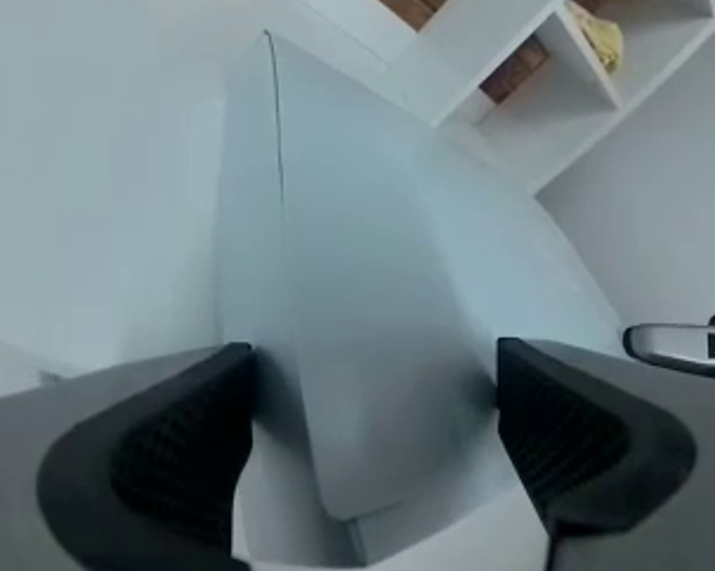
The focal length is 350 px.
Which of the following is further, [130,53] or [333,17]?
[333,17]

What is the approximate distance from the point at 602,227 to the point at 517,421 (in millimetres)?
921

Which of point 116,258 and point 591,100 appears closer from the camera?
point 116,258

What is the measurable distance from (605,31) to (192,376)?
0.628m

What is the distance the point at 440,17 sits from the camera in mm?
474

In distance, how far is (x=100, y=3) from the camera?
171 mm

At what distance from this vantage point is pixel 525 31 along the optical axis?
340 millimetres

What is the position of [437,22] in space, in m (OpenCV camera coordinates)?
(0.136, -0.431, 0.474)

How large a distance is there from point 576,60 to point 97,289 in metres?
0.654

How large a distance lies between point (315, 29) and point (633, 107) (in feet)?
1.829

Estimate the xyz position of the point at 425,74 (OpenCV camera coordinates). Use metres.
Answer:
(0.107, -0.322, 0.476)

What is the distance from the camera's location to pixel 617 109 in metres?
0.467

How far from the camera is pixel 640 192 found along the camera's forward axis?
2.334ft

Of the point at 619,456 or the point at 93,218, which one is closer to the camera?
the point at 619,456

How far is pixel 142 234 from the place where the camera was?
0.477 ft

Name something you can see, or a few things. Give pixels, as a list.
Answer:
- panel (376, 281)

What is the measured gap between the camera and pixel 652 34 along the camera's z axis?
0.405 meters

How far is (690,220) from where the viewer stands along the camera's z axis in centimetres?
61.9
